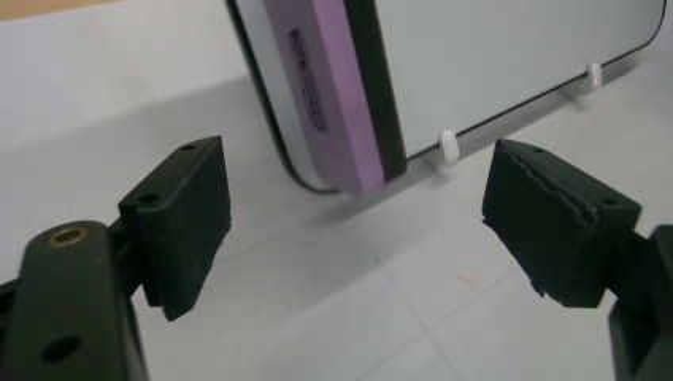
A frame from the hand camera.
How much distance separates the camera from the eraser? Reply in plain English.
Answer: Along the camera's viewing axis, the eraser is 14.0 centimetres out.
